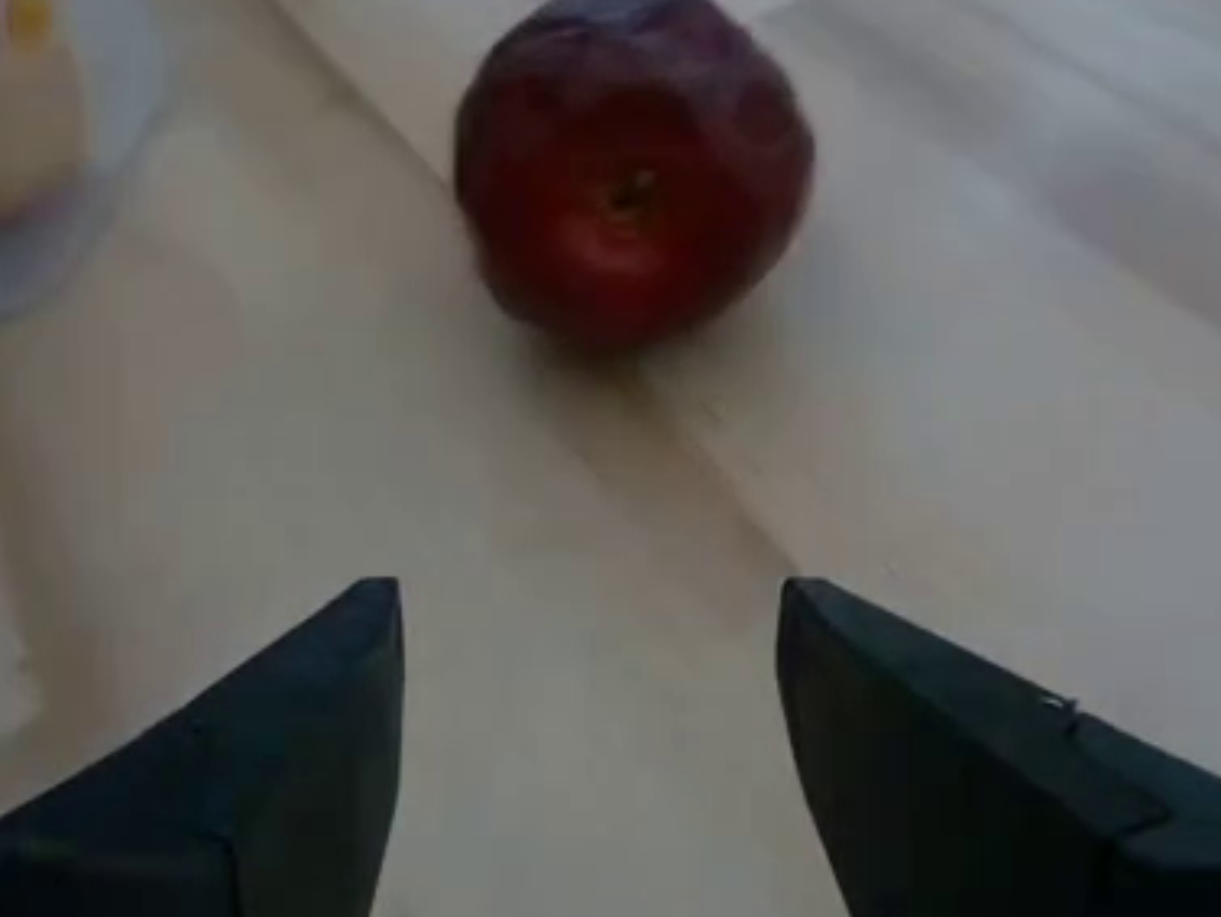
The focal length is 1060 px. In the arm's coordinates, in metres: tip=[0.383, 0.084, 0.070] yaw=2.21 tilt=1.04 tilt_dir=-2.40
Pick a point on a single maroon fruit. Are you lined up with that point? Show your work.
Single maroon fruit: pixel (629, 150)
Going straight down, the gripper lands at: (649, 855)
Gap right in the image: about 0.010 m
Gap up in the image: about 0.110 m
Image right, in the arm's axes = (cos(yaw), sin(yaw)) = (cos(2.21), sin(2.21)) = (-0.597, 0.803)
Image up, in the arm's axes = (-sin(yaw), cos(yaw)) = (-0.803, -0.597)
Move = gap right * image right + gap up * image up = 0.010 * (-0.597, 0.803) + 0.110 * (-0.803, -0.597) = (-0.094, -0.058) m
Goal = tip + move = (0.383, 0.084) + (-0.094, -0.058) = (0.289, 0.026) m
Distance to move = sqrt((-0.094)^2 + (-0.058)^2) = 0.110 m
Lined up (within 0.02 m)? 0.110 >= 0.02, so no
